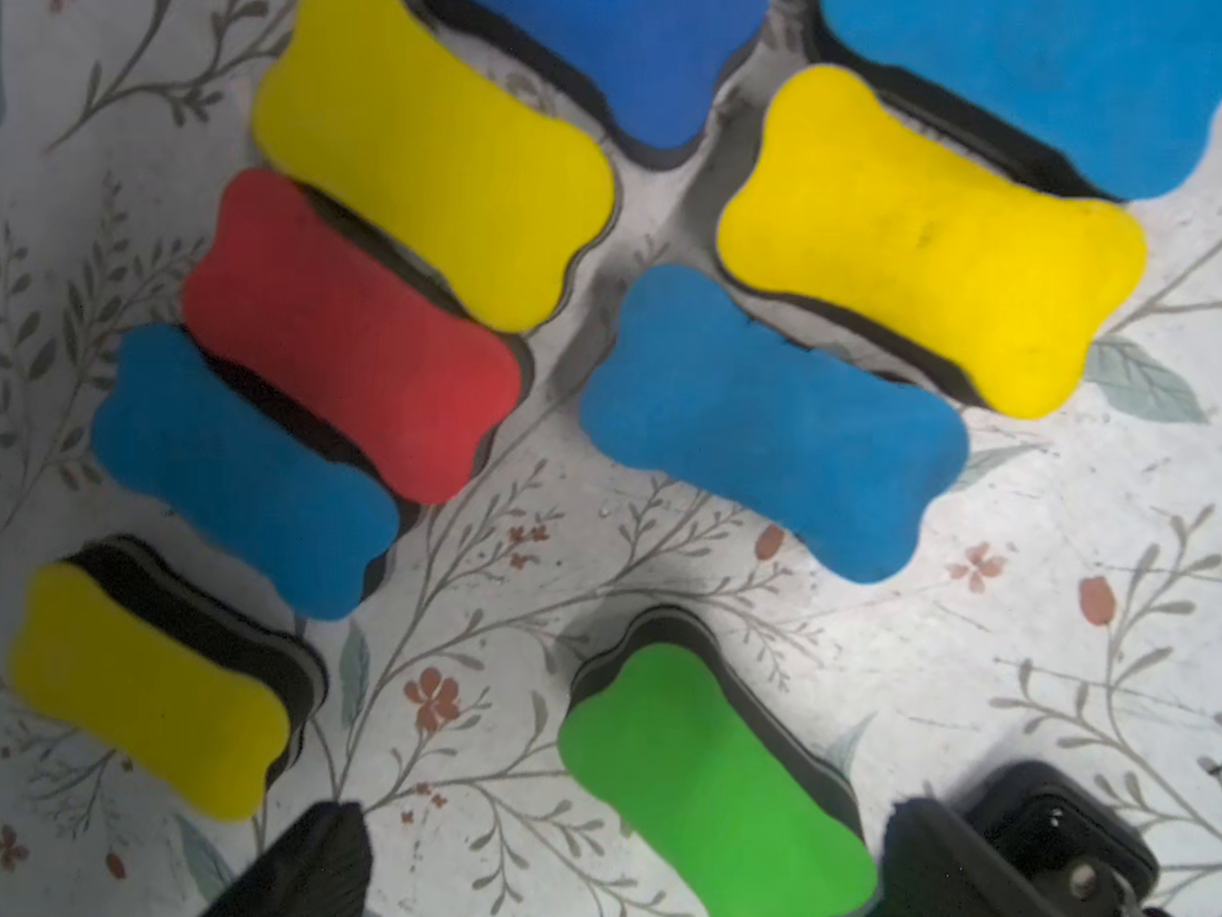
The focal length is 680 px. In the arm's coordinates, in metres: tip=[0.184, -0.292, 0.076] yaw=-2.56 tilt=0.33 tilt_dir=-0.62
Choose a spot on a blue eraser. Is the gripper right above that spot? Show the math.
Blue eraser: at (751, 416)
Going straight down, the gripper lands at: (643, 665)
Offset right in the picture ≈ 0.021 m
Offset up in the picture ≈ 0.051 m
Picture right, in the arm's axes = (cos(yaw), sin(yaw)) = (cos(-2.56), sin(-2.56)) = (-0.836, -0.549)
Picture up, in the arm's axes = (-sin(yaw), cos(yaw)) = (0.549, -0.836)
Move = offset right · picture right + offset up · picture up = 0.021 · (-0.836, -0.549) + 0.051 · (0.549, -0.836) = (0.010, -0.054) m
New position = tip + move = (0.184, -0.292) + (0.010, -0.054) = (0.194, -0.346) m
Length of the move = √(0.010² + (-0.054)²) = 0.055 m
Lined up (within 0.02 m)? 0.055 ≥ 0.02, so no
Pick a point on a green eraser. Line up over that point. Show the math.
Green eraser: at (671, 742)
Going straight down, the gripper lands at: (643, 665)
Offset right in the picture ≈ 0.006 m
Offset up in the picture ≈ -0.016 m
Picture right, in the arm's axes = (cos(yaw), sin(yaw)) = (cos(-2.56), sin(-2.56)) = (-0.836, -0.549)
Picture up, in the arm's axes = (-sin(yaw), cos(yaw)) = (0.549, -0.836)
Move = offset right · picture right + offset up · picture up = 0.006 · (-0.836, -0.549) + (-0.016) · (0.549, -0.836) = (-0.014, 0.010) m
New position = tip + move = (0.184, -0.292) + (-0.014, 0.010) = (0.170, -0.282) m
Length of the move = √((-0.014)² + 0.010²) = 0.017 m
Already lined up (within 0.02 m)? 0.017 < 0.02, so yes
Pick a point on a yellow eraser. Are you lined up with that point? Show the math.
Yellow eraser: at (872, 224)
Going straight down, the gripper lands at: (643, 665)
Offset right in the picture ≈ 0.041 m
Offset up in the picture ≈ 0.082 m
Picture right, in the arm's axes = (cos(yaw), sin(yaw)) = (cos(-2.56), sin(-2.56)) = (-0.836, -0.549)
Picture up, in the arm's axes = (-sin(yaw), cos(yaw)) = (0.549, -0.836)
Move = offset right · picture right + offset up · picture up = 0.041 · (-0.836, -0.549) + 0.082 · (0.549, -0.836) = (0.011, -0.091) m
New position = tip + move = (0.184, -0.292) + (0.011, -0.091) = (0.195, -0.383) m
Length of the move = √(0.011² + (-0.091)²) = 0.092 m
Lined up (within 0.02 m)? 0.092 ≥ 0.02, so no
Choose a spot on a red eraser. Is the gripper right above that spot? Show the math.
Red eraser: at (404, 374)
Going straight down, the gripper lands at: (643, 665)
Offset right in the picture ≈ -0.047 m
Offset up in the picture ≈ 0.058 m
Picture right, in the arm's axes = (cos(yaw), sin(yaw)) = (cos(-2.56), sin(-2.56)) = (-0.836, -0.549)
Picture up, in the arm's axes = (-sin(yaw), cos(yaw)) = (0.549, -0.836)
Move = offset right · picture right + offset up · picture up = -0.047 · (-0.836, -0.549) + 0.058 · (0.549, -0.836) = (0.071, -0.023) m
New position = tip + move = (0.184, -0.292) + (0.071, -0.023) = (0.255, -0.315) m
Length of the move = √(0.071² + (-0.023)²) = 0.075 m
Lined up (within 0.02 m)? 0.075 ≥ 0.02, so no
